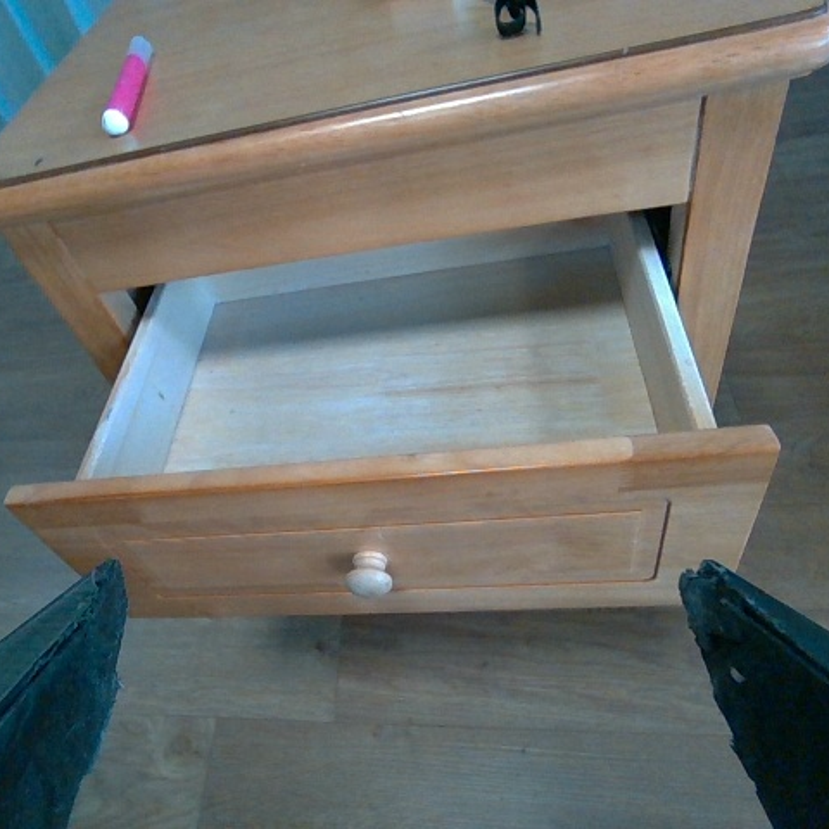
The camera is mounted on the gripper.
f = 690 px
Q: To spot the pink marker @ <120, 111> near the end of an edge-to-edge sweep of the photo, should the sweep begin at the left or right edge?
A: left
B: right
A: B
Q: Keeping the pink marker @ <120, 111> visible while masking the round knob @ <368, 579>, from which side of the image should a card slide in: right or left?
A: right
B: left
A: A
